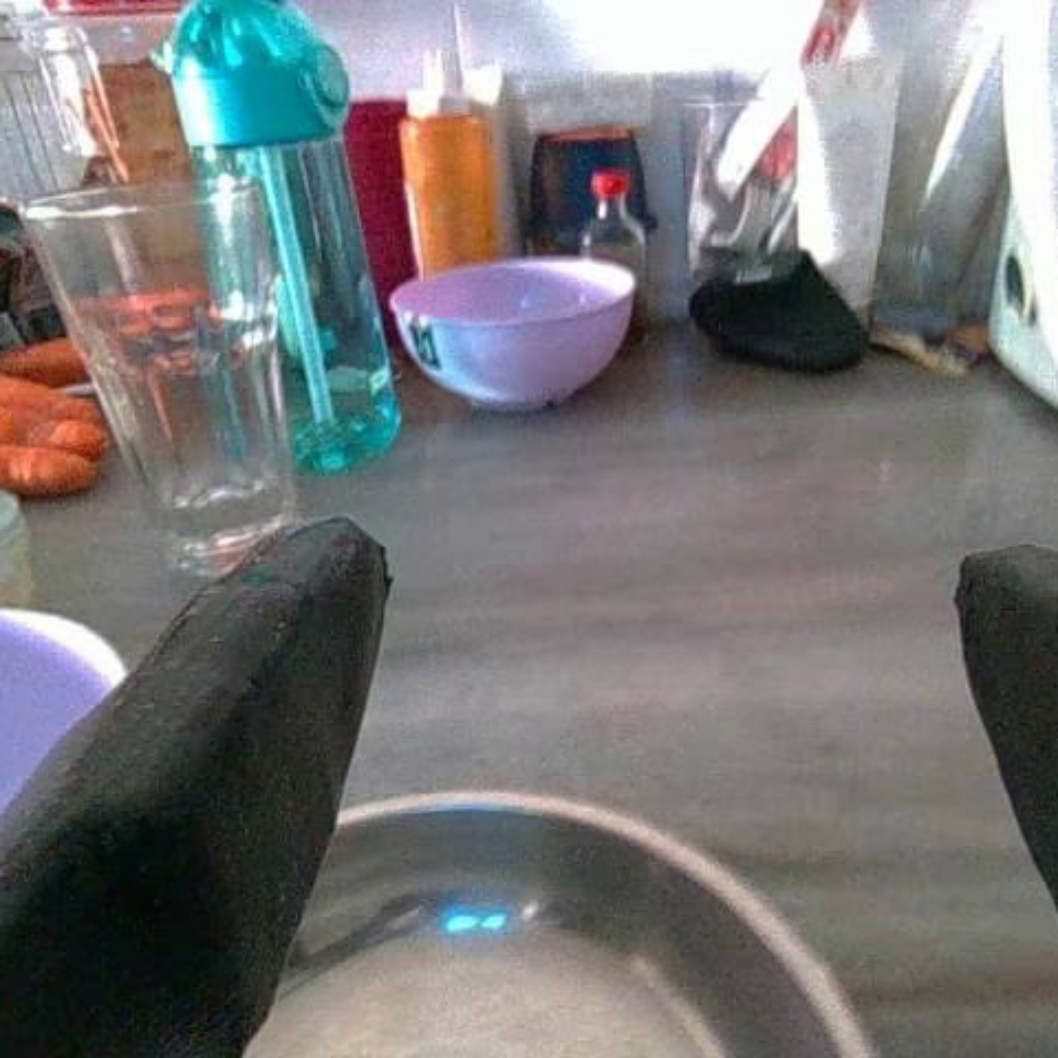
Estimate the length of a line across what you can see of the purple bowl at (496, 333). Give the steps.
True size ≈ 12.1 cm
Edge pixels: (402, 333), (624, 333)
Size in pixels = 624 - 402 = 222 px
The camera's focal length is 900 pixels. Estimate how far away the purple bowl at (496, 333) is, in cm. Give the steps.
Distance = focal length * true size / size in pixels = 900 * 12.1 / 222 = 49.1 cm
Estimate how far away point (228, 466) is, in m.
0.352
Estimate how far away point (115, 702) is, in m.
0.064
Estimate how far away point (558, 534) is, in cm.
37.7
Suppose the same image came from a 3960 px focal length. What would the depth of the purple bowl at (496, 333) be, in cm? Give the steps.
Distance = focal length * true size / size in pixels = 3960 * 12.1 / 222 = 215.8 cm
